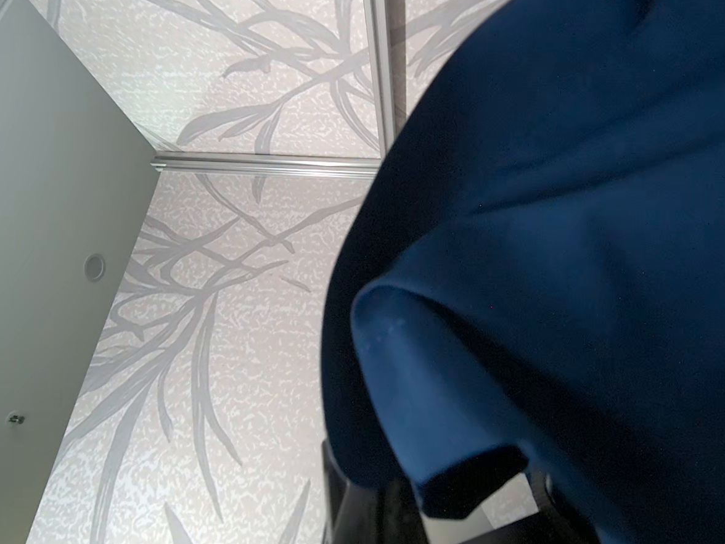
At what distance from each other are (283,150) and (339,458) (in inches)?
34.31

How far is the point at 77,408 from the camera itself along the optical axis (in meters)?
0.81

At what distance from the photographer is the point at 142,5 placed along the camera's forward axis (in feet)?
2.07

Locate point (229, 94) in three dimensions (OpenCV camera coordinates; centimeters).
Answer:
(-25.0, -31.6, 77.6)

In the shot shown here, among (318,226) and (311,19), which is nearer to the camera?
(311,19)

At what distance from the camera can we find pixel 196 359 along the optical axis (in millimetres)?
817

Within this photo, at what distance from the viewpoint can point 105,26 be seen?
67.3 cm

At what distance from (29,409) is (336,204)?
1923mm

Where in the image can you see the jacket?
[695,259]

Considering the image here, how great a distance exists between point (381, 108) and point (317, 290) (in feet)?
1.14

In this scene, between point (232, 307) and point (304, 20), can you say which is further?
point (232, 307)

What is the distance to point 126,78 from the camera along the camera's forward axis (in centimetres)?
77.3

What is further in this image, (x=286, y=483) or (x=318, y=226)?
(x=318, y=226)

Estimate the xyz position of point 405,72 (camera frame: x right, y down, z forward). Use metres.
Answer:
(0.072, -0.312, 0.676)

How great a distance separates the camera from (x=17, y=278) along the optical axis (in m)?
1.83

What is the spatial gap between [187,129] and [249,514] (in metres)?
0.71

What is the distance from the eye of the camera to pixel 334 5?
588mm

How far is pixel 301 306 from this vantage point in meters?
0.83
